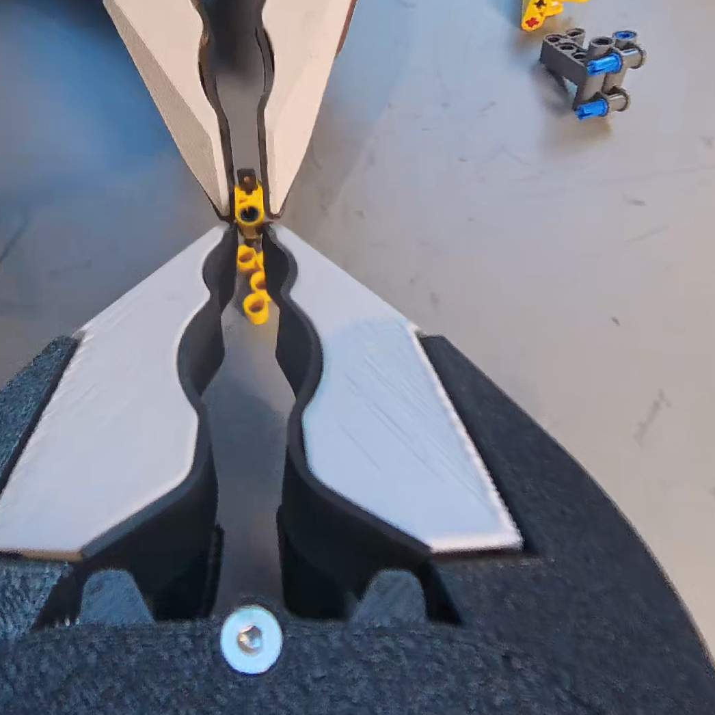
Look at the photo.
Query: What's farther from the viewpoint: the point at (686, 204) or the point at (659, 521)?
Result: The point at (686, 204).
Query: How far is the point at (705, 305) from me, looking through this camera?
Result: Around 18.8 cm.
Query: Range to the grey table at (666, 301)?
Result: Around 18.7 cm.
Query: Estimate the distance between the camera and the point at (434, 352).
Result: Around 9.7 cm.
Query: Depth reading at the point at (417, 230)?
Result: Around 18.8 cm.
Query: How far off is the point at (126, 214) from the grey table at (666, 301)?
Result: Around 17.7 cm.
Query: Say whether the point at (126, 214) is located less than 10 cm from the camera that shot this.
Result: No.
